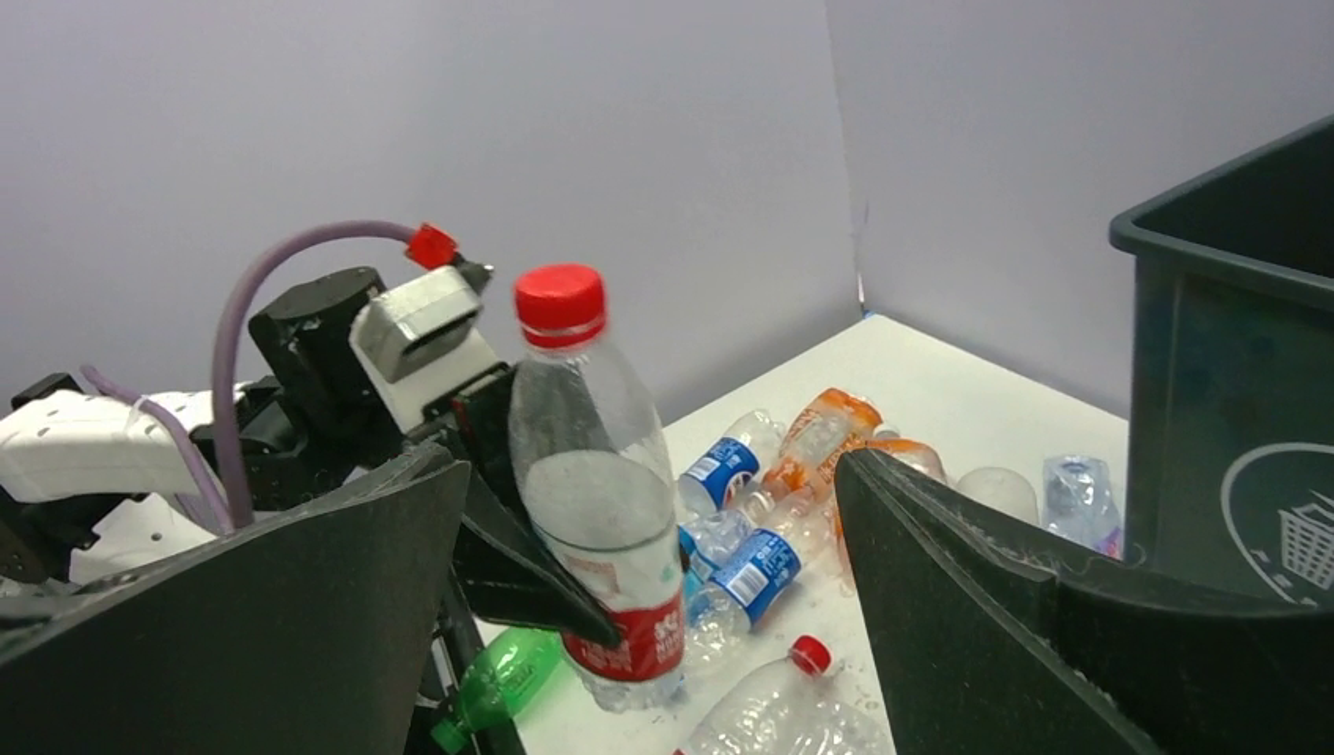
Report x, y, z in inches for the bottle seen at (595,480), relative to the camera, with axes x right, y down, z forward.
-1.0, 1.5, 9.9
